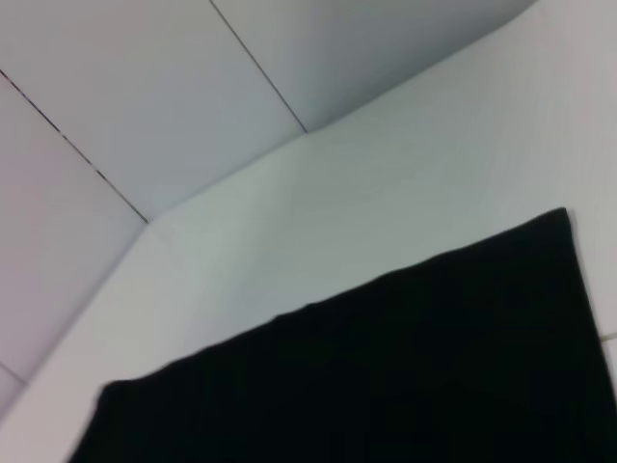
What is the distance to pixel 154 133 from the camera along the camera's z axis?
1.026 meters

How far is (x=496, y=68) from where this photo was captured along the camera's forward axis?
2.296 ft

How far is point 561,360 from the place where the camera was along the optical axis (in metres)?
0.330

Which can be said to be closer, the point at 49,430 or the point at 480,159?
the point at 480,159

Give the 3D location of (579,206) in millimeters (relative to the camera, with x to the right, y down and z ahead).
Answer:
(190, -19, 422)

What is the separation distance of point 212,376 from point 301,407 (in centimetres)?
14.6

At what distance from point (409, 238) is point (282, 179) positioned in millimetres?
377

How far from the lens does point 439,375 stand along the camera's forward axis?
37.8cm

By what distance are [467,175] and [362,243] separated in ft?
0.390

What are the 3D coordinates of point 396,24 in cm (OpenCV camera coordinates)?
(11.6, -29.3, 82.6)

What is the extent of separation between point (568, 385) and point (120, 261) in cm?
91.3

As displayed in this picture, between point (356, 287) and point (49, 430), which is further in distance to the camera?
point (49, 430)

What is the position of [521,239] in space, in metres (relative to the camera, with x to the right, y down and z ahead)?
(0.153, 0.005, 0.433)

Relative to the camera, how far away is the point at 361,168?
0.725 metres

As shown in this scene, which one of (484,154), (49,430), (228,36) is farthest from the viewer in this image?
(228,36)

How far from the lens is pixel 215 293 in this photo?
27.87 inches

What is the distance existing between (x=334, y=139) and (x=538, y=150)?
40.3 cm

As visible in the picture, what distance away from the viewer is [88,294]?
1.008 meters

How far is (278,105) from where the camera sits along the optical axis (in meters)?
0.944

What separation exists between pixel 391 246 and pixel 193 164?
60.5 centimetres

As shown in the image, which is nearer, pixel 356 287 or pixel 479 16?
pixel 356 287

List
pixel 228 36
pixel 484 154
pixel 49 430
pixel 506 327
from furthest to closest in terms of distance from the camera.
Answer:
pixel 228 36
pixel 49 430
pixel 484 154
pixel 506 327

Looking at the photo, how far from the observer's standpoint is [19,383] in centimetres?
86.9
